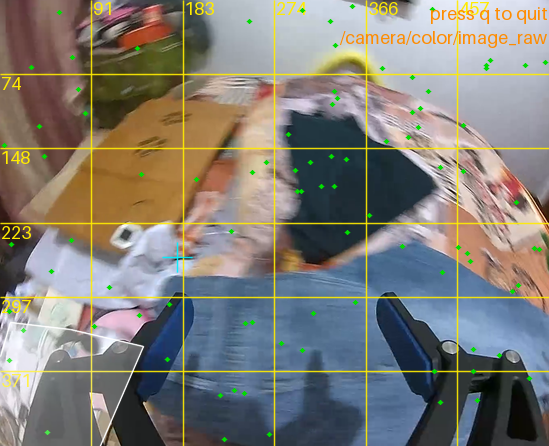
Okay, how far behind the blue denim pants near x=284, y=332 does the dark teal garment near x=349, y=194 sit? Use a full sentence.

Measured from the camera, the dark teal garment near x=349, y=194 sits behind the blue denim pants near x=284, y=332 by 0.195 m.

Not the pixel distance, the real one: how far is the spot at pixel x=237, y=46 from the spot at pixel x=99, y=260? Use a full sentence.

The distance separating the spot at pixel x=237, y=46 and the spot at pixel x=99, y=260 is roughly 1.399 m.

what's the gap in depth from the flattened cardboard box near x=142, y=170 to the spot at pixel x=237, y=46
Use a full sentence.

Measured from the camera, the spot at pixel x=237, y=46 sits behind the flattened cardboard box near x=142, y=170 by 0.750 m.

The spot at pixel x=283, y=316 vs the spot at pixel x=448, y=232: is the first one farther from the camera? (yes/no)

no

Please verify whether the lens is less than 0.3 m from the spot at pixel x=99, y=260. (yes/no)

no

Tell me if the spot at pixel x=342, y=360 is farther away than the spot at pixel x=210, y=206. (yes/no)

no

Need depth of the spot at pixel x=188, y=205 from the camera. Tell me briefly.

The depth of the spot at pixel x=188, y=205 is 0.457 m.

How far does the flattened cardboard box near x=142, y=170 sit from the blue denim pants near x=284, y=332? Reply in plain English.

Straight-line distance, the blue denim pants near x=284, y=332 to the flattened cardboard box near x=142, y=170: 0.435 m.

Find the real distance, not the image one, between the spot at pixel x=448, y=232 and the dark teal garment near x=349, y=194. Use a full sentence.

As the crow flies, the spot at pixel x=448, y=232 to the dark teal garment near x=349, y=194 is 0.181 m.

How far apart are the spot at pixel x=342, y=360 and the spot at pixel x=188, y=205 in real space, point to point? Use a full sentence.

The direct distance between the spot at pixel x=342, y=360 and the spot at pixel x=188, y=205 works out to 0.383 m.

